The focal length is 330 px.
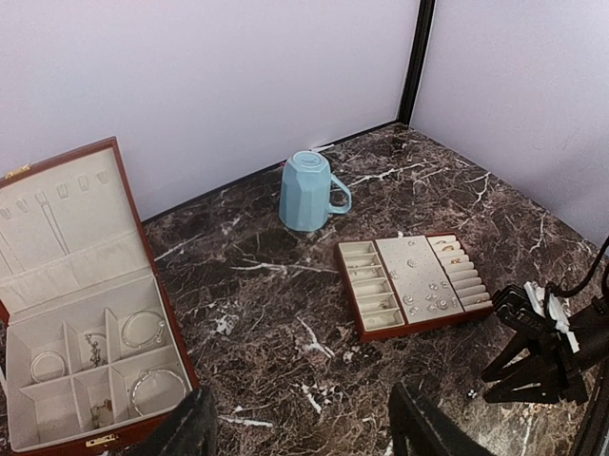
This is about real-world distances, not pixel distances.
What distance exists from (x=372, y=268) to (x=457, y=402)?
8.56 inches

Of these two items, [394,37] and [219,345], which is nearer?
[219,345]

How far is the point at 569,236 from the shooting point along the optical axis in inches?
21.78

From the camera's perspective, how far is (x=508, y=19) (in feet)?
1.785

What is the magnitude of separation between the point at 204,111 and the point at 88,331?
0.381 meters

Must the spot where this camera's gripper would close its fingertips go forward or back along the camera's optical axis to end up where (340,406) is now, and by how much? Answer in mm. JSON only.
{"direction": "forward", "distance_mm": 234}

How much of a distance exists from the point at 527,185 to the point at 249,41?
74.1 centimetres

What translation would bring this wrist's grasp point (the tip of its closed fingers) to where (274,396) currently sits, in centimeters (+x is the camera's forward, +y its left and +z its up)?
(24.0, 2.7, -13.3)

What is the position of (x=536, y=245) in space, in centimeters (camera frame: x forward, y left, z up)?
(52.7, -47.4, -3.1)

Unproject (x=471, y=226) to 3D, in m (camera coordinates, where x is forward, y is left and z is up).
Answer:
(0.556, -0.329, 0.006)

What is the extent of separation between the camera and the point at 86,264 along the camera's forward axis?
1.107 ft

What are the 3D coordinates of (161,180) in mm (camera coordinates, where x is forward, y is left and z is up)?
(520, 230, 85)

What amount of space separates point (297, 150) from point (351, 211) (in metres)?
0.223

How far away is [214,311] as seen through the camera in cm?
41.1

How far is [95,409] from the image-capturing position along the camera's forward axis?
11.35 inches

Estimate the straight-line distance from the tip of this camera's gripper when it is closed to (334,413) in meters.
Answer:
0.275

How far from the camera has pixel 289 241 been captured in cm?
50.8

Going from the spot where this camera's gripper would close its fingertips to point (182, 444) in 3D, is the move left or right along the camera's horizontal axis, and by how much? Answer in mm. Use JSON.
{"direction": "left", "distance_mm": 29}

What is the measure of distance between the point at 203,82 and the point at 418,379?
526 millimetres

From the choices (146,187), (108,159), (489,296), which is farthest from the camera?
(146,187)

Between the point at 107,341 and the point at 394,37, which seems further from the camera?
the point at 394,37

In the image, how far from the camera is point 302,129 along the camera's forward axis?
68.1cm

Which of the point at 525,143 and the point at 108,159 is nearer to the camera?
the point at 108,159

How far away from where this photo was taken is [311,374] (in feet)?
1.163

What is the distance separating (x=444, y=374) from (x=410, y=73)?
0.791 metres

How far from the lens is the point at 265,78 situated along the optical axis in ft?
1.788

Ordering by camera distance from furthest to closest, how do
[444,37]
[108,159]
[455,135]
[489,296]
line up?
[455,135] > [444,37] > [489,296] > [108,159]
